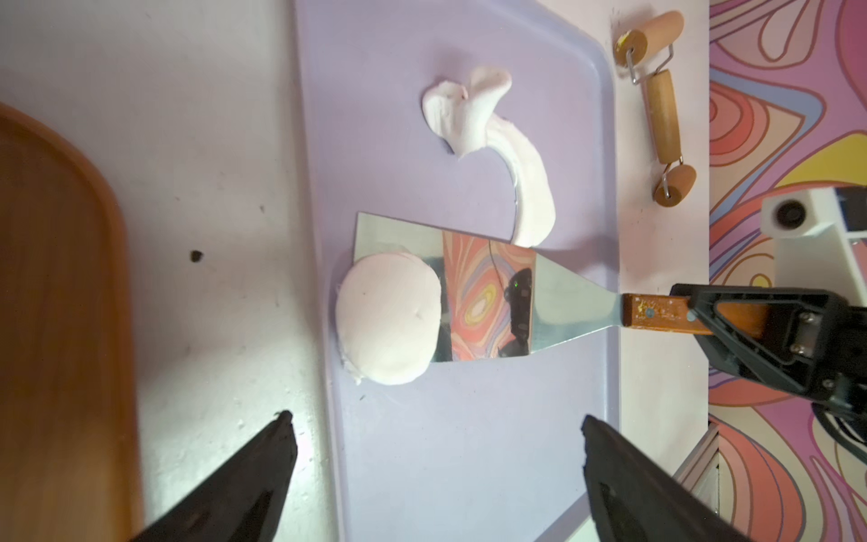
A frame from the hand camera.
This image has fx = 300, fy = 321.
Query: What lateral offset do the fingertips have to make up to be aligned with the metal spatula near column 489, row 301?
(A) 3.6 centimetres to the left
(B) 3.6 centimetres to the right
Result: B
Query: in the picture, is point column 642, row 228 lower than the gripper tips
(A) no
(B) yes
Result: A
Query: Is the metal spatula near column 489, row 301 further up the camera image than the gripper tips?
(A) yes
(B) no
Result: A
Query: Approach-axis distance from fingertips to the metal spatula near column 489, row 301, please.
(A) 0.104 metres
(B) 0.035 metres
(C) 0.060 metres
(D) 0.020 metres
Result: A
